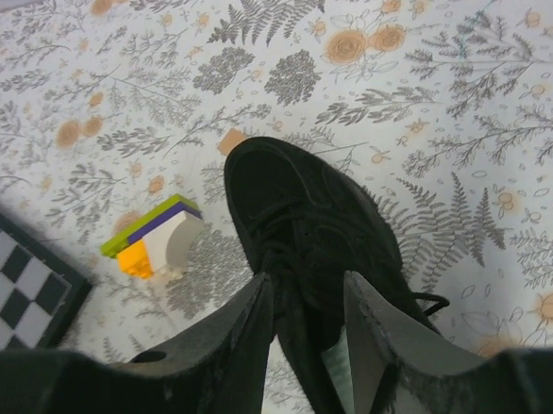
Prompt: would 30 mm of forward travel leave the gripper short of the shoe located at (315, 233)
Response: Yes

Prompt: The yellow-orange block located at (134, 261): left or right of the hand? Reply in plain English.
Response: Going by the photo, left.

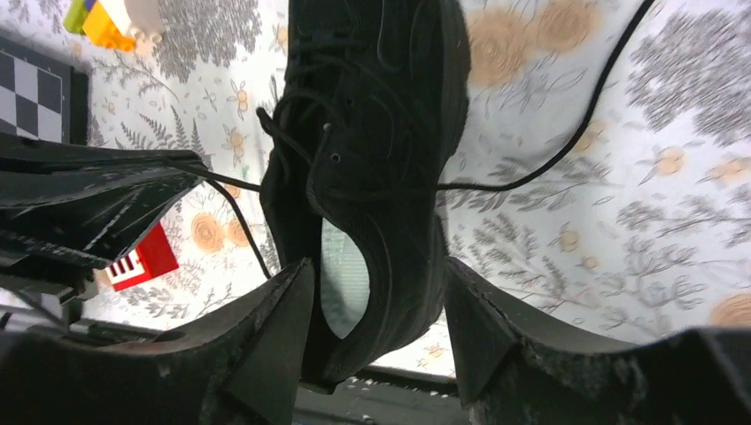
Prompt: would 40 mm of forward travel leave the gripper short of the shoe located at (363, 127)
Response: Yes

Prompt: The yellow-orange block located at (100, 30): left or right of the hand? Reply in plain English.
Response: Going by the photo, left.

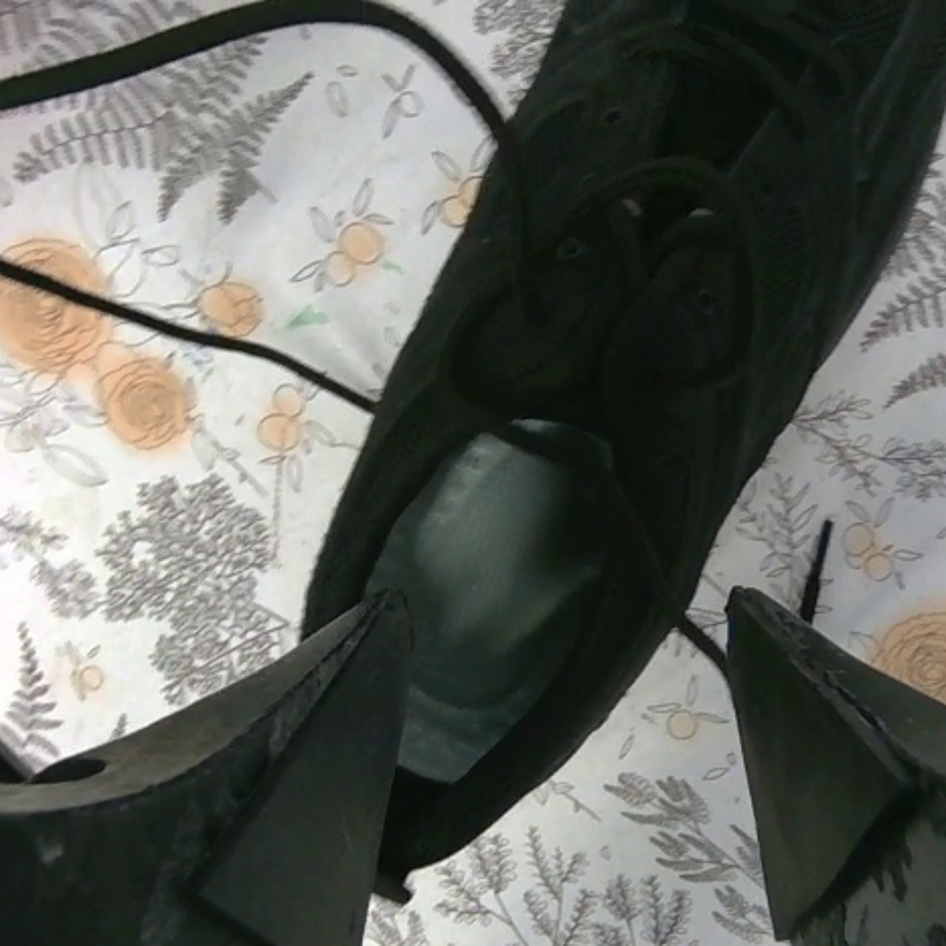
Prompt: would 40 mm of forward travel leave the gripper short of the shoe located at (726, 122)
Response: Yes

Prompt: The shoe located at (726, 122): left or right of the hand? Reply in plain English.
Response: Going by the photo, right.

